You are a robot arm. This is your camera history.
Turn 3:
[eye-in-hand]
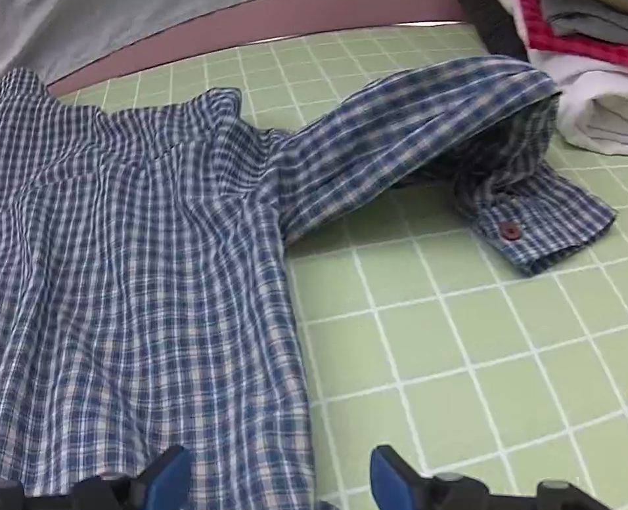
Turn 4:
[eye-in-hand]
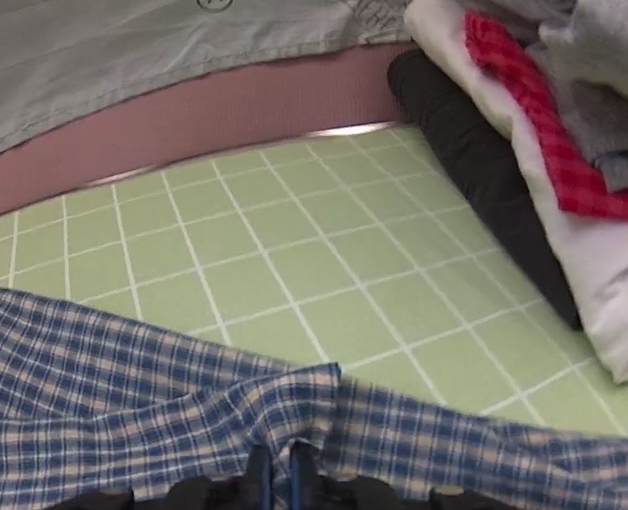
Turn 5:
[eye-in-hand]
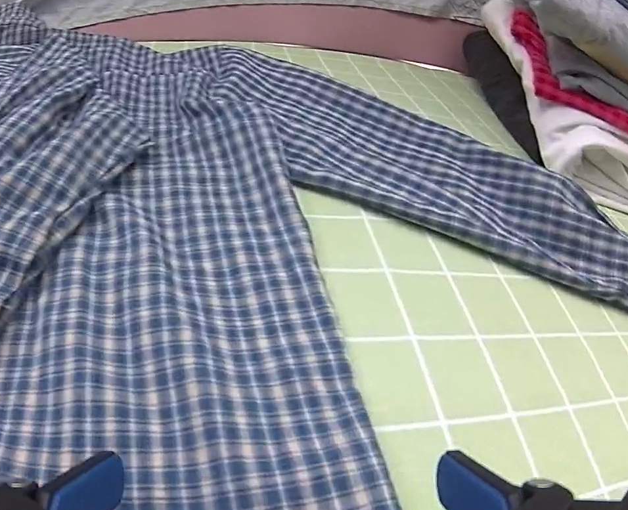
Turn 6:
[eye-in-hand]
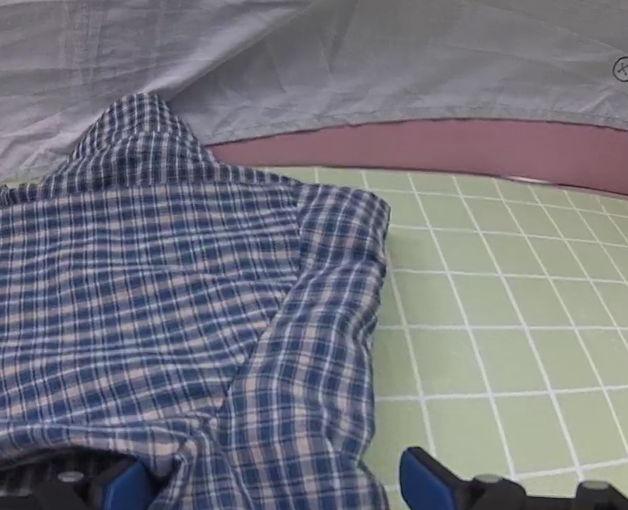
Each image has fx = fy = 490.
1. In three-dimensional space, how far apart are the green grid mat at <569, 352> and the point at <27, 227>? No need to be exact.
Straight line: 0.32 metres.
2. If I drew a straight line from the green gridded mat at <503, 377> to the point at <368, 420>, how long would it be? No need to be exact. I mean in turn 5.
0.08 metres or so.
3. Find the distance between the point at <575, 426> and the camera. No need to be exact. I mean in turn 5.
The depth is 0.20 metres.
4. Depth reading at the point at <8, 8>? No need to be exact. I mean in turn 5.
0.43 metres from the camera.
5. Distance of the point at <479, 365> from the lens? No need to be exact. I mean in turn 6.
Close to 0.24 metres.
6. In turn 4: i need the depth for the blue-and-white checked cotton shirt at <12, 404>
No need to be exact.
It's 0.17 metres away.
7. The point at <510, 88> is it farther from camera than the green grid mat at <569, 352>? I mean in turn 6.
Yes.
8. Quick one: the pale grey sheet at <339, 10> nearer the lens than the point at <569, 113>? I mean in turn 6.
Yes.
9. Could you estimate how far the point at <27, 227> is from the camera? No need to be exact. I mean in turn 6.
It's about 0.24 metres away.
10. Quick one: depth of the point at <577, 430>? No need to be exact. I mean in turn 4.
It's 0.19 metres away.
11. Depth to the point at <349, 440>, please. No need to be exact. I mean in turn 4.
0.15 metres.
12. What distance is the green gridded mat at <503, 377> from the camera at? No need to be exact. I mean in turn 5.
0.22 metres from the camera.
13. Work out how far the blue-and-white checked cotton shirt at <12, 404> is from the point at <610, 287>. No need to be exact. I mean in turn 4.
Looks like 0.28 metres.
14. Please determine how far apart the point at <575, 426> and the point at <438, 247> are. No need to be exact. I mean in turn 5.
Straight line: 0.13 metres.
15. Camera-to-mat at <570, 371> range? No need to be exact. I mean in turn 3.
That's 0.22 metres.
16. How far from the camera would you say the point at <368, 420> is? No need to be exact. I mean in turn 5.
I'd say 0.18 metres.
